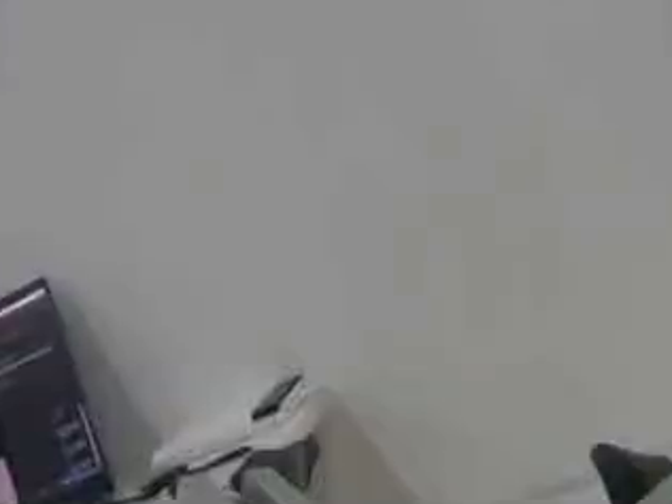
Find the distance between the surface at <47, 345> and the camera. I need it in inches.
About 33.4 in.
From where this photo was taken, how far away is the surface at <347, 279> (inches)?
About 28.9 in.
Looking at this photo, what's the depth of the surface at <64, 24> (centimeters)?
About 79.7 cm.
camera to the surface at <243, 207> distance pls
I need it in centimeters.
About 76.1 cm.
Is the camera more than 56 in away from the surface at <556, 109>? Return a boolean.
False
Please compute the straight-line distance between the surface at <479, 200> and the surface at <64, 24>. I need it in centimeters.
About 48.0 cm.
